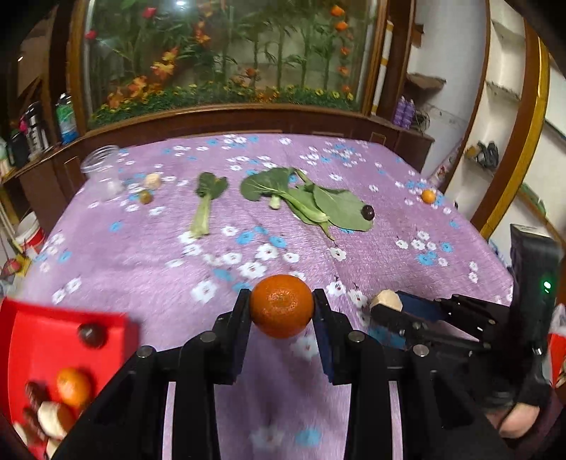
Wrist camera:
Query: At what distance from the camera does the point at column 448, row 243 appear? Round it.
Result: Depth: 12 inches.
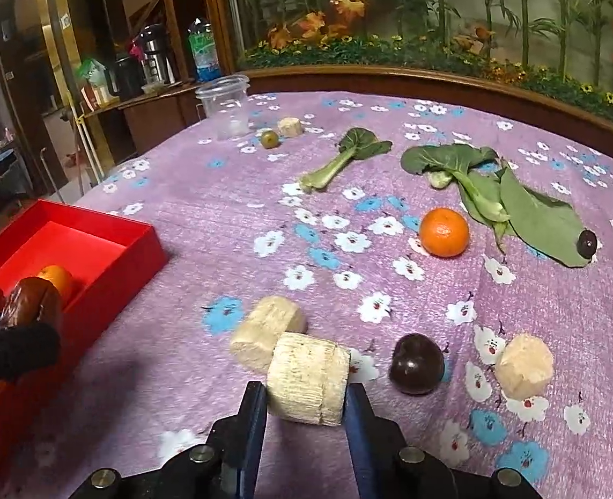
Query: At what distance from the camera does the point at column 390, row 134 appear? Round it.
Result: Depth: 16 inches.
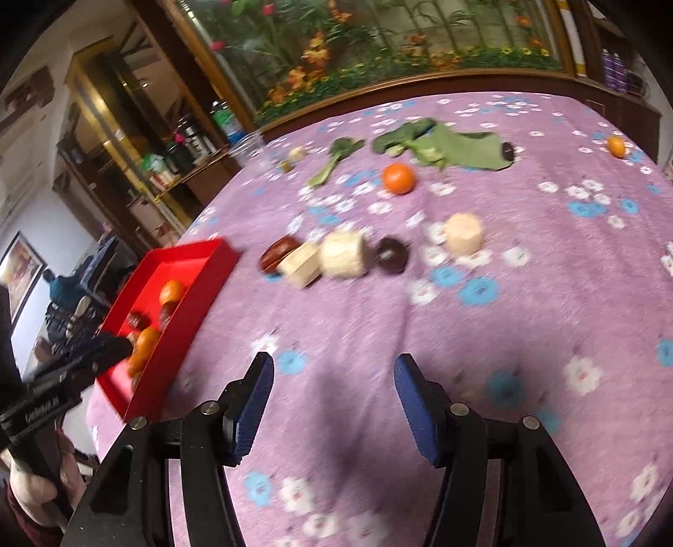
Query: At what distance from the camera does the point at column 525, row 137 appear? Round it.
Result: Depth: 9 inches.
